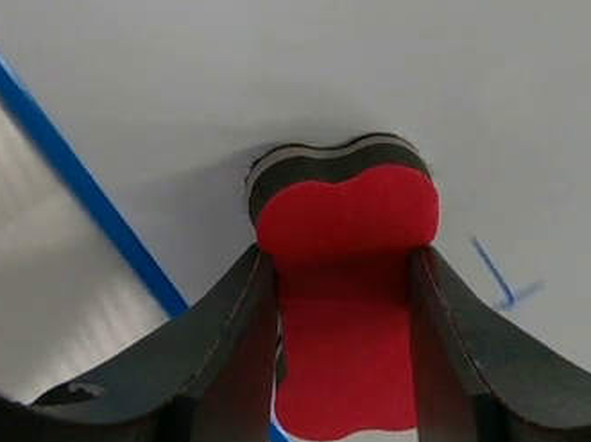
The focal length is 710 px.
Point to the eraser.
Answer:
[344, 276]

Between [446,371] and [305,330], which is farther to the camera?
[305,330]

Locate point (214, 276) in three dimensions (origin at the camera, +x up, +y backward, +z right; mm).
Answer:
(-13, -172, -19)

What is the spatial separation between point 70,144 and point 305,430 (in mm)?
83

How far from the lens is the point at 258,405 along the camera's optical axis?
0.368ft

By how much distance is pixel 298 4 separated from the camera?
14.7 cm

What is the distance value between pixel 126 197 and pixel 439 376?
0.09m

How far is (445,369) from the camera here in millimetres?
89

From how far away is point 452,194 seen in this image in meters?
0.17

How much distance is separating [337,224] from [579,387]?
2.71 inches

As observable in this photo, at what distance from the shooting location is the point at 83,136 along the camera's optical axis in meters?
0.16

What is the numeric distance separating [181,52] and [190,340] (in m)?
0.07

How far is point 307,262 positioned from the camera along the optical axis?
0.14 m

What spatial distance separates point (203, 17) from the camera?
0.480 ft

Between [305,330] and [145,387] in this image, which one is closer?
[145,387]

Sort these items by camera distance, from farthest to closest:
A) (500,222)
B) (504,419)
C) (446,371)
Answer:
(500,222) > (446,371) > (504,419)

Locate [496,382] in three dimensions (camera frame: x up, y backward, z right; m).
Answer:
(-0.018, -0.077, 0.022)

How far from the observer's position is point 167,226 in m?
0.17
